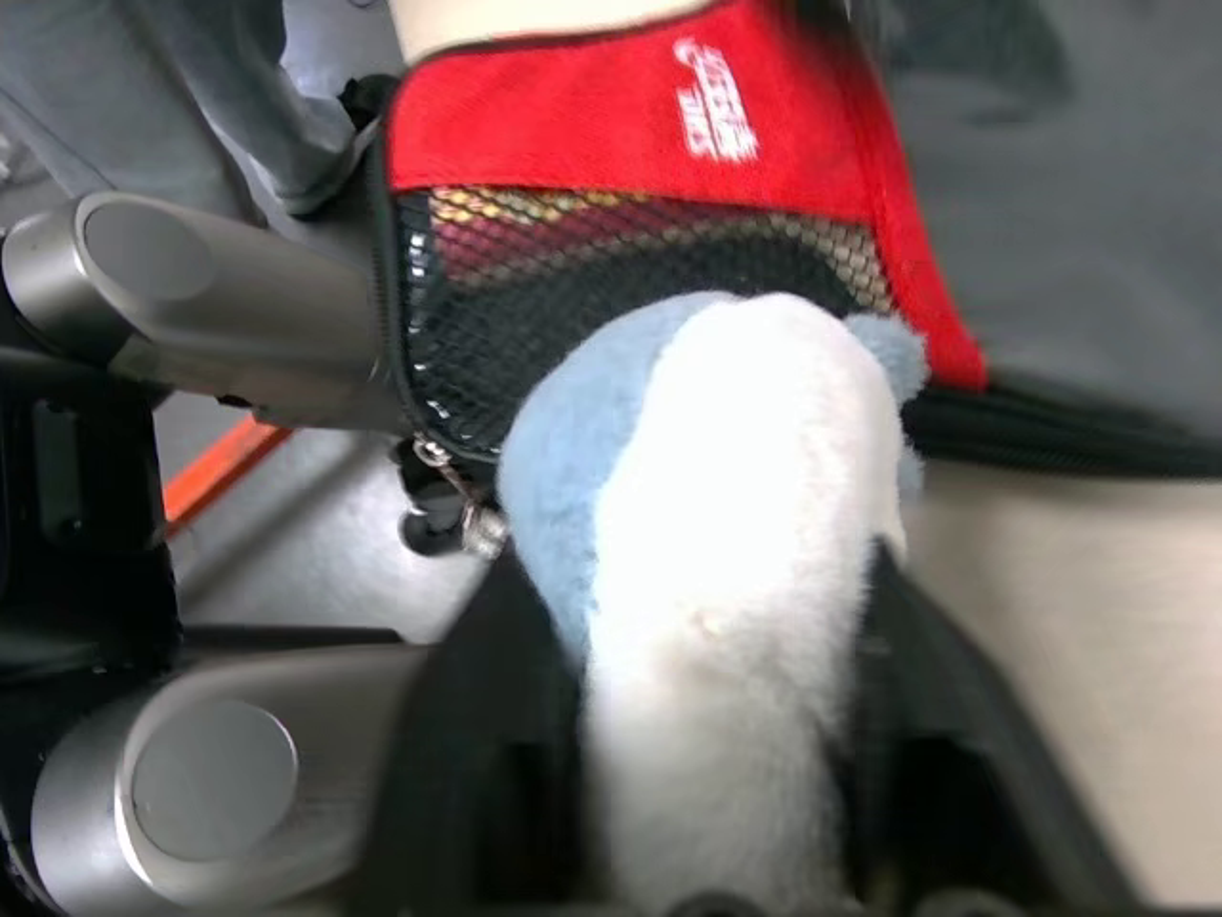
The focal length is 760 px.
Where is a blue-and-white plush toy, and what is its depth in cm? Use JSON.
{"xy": [701, 469], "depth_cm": 6.5}
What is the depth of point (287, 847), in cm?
26.6
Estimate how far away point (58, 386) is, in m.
0.307
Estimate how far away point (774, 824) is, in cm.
6.0
